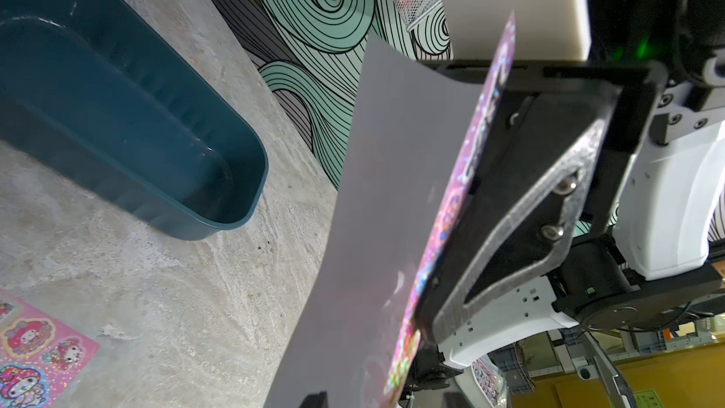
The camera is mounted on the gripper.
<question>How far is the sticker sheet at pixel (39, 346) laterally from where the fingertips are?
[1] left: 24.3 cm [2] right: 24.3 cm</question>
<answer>[1]</answer>
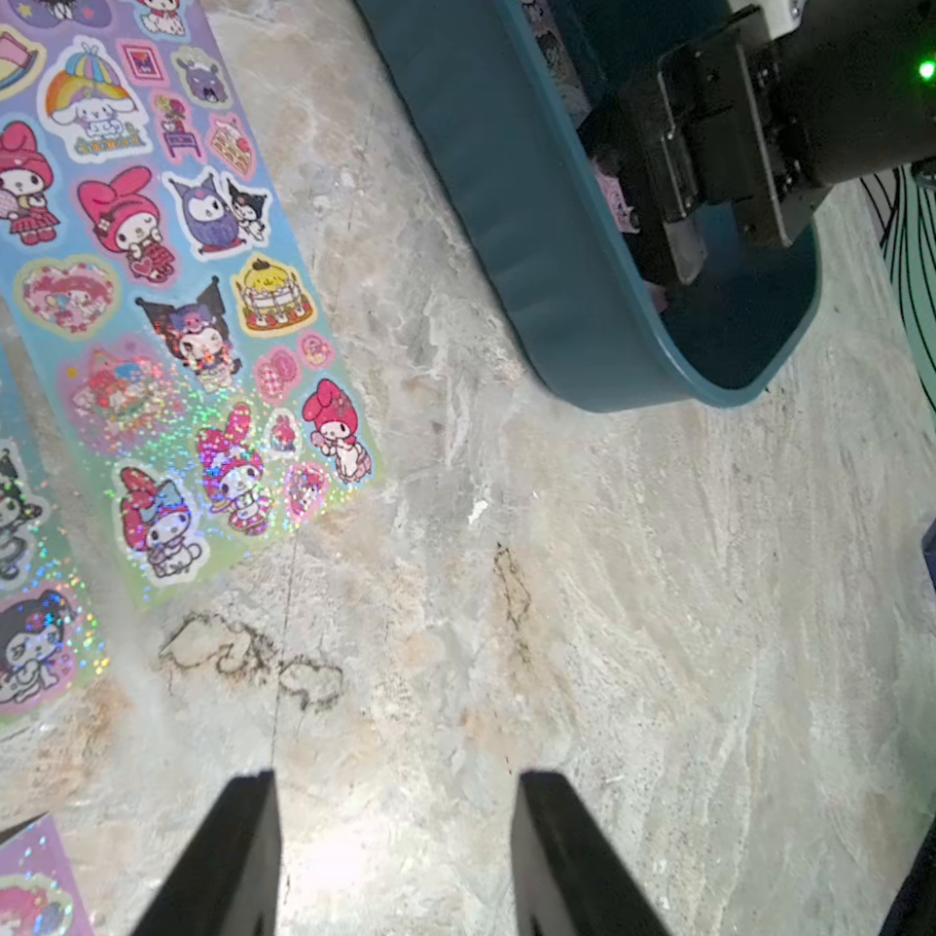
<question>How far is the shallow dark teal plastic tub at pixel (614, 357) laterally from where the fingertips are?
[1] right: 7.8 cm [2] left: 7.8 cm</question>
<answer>[1]</answer>
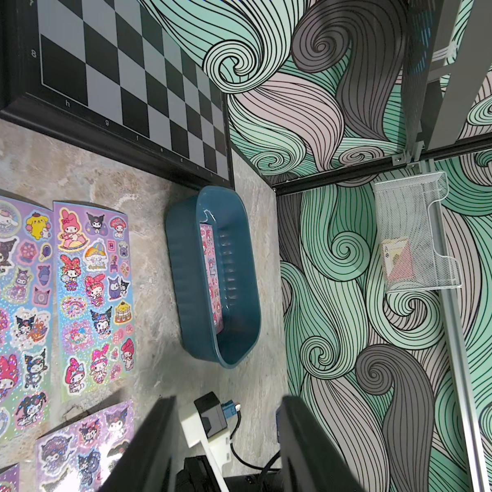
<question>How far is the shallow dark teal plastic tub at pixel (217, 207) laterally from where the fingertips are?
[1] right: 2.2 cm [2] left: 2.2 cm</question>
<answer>[2]</answer>
